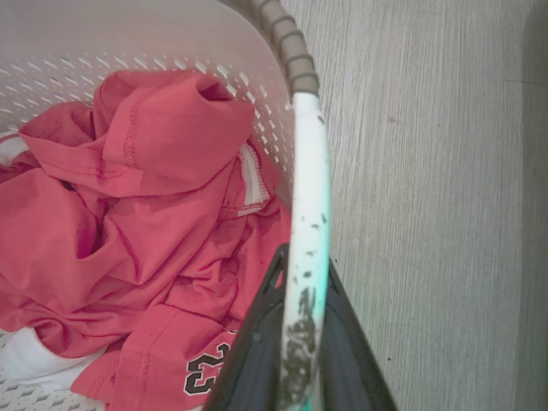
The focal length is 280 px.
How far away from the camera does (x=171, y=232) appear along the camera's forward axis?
18.4 centimetres

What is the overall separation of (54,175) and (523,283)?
1.163ft

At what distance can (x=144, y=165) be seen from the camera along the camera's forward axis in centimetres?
17.3

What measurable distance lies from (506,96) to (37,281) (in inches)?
15.26

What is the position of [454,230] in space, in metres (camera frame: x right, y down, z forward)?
(0.149, 0.021, 0.219)

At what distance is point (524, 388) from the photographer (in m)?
0.191

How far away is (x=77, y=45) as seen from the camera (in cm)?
17.3

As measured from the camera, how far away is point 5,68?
0.620ft

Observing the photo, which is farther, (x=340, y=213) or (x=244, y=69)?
(x=340, y=213)

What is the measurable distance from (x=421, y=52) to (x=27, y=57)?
304 mm

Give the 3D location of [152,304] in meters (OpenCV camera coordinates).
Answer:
(-0.080, 0.066, 0.194)

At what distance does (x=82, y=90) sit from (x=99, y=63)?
30 mm

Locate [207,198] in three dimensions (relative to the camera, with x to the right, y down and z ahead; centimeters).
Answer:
(-4.4, -0.5, 19.3)

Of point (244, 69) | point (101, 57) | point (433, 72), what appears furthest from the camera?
point (433, 72)

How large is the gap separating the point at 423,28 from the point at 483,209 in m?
0.179

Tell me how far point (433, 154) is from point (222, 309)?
0.212m

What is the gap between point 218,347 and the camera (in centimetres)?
18.1

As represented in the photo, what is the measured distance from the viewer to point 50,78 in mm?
195

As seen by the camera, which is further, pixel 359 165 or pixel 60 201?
pixel 359 165

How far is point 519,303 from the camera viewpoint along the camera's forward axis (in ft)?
0.657

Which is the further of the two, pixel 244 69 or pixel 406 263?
pixel 406 263

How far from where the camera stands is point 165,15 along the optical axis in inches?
5.48

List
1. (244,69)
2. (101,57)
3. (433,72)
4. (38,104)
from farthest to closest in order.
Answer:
(433,72), (38,104), (101,57), (244,69)
